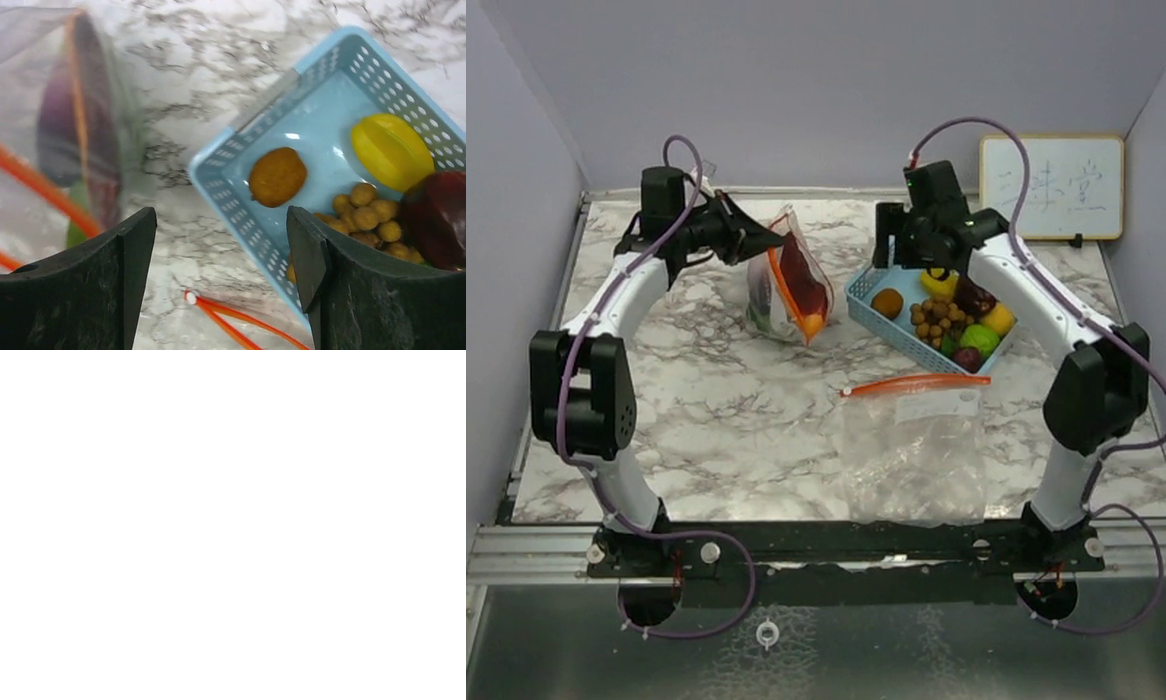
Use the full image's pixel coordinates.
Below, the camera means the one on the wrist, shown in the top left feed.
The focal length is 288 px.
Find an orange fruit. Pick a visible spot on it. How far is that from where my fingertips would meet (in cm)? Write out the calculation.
Where the fingertips would meet: at (220, 211), depth ≈ 14.9 cm
Orange fruit: at (277, 177), depth ≈ 30.6 cm
Forward = object depth - fingertip depth = 30.6 - 14.9 = 15.7 cm
Right of the fingertips ≈ 5.2 cm
Down from the fingertips ≈ -1.7 cm
Total distance = √(forward² + right² + down²) = √(15.7² + 5.2² + (-1.7)²) = 16.6 cm
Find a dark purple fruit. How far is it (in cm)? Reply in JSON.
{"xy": [441, 219], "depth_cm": 22.4}
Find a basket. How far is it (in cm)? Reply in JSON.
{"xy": [226, 189], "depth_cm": 33.5}
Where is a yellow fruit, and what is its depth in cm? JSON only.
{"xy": [392, 149], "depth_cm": 27.7}
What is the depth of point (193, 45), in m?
0.369
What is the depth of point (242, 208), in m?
0.335
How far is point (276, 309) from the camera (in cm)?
35.7
